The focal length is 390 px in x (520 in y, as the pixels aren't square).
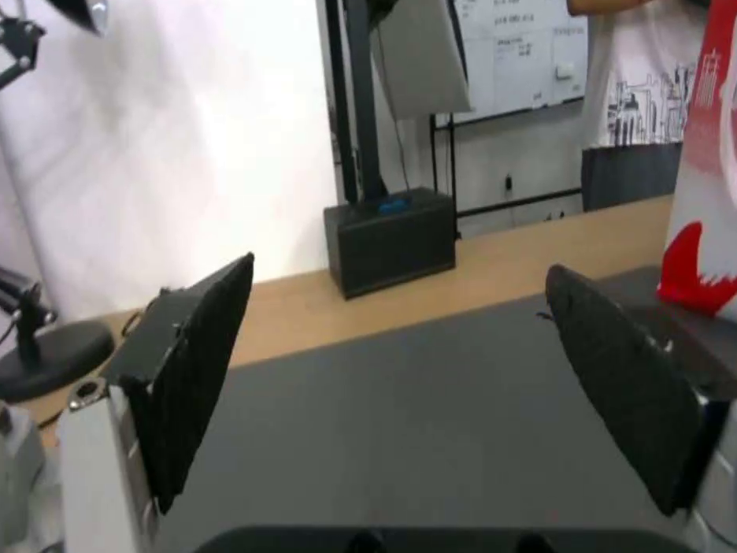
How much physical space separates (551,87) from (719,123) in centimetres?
275.9

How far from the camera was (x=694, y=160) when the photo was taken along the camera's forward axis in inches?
15.94

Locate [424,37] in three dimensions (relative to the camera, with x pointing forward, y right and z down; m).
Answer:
(1.672, 0.244, -0.786)

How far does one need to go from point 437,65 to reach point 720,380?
181.4 centimetres

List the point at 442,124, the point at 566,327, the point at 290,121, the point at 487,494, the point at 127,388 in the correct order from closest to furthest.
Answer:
1. the point at 127,388
2. the point at 566,327
3. the point at 487,494
4. the point at 290,121
5. the point at 442,124

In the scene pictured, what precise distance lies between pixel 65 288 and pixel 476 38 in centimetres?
267.8

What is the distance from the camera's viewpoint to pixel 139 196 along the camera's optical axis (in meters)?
0.686

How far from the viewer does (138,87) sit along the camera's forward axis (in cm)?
65.0

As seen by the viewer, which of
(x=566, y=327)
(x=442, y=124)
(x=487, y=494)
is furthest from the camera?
(x=442, y=124)

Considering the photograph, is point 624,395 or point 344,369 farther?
point 344,369

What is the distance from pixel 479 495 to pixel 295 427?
0.592ft

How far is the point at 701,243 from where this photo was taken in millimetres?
415

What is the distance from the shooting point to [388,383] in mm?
415

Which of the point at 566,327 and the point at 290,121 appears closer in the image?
the point at 566,327

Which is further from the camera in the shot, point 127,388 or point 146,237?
point 146,237

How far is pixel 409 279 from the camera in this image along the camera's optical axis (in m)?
0.628

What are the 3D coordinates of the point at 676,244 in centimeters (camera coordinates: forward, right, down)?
(44.6, 36.3, -2.8)

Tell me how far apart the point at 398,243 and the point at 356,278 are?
0.262 feet

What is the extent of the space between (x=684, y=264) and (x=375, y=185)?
569 mm

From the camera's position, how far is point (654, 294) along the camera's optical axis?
49.4 centimetres

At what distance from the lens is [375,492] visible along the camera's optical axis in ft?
0.992

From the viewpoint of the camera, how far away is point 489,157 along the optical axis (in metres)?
3.047

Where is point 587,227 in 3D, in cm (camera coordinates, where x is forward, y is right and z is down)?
(74.3, 42.7, -7.2)
